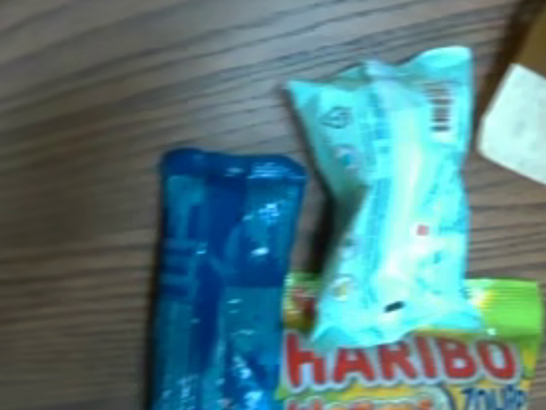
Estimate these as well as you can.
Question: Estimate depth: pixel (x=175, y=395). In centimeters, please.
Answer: about 27.9 centimeters

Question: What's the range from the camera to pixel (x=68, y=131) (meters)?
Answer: about 0.283 meters

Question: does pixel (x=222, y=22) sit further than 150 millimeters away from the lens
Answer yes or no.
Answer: yes

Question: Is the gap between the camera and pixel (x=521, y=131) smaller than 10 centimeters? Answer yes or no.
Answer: no

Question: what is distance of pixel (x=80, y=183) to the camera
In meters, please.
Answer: about 0.286 meters

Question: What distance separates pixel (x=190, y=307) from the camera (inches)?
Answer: about 10.7 inches

